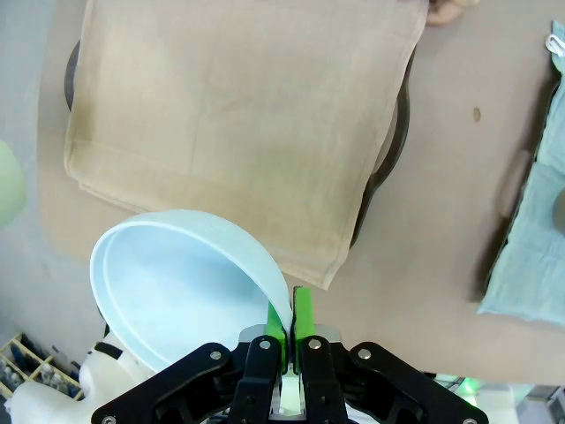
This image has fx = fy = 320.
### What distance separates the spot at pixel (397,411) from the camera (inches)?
About 3.3in.

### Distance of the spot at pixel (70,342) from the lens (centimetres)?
About 202.6cm.

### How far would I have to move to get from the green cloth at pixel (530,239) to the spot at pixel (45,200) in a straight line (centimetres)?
About 72.7cm.

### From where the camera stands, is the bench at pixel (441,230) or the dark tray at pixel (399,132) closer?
The dark tray.

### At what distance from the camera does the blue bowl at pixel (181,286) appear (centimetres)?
About 17.2cm.

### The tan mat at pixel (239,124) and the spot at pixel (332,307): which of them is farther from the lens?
The spot at pixel (332,307).

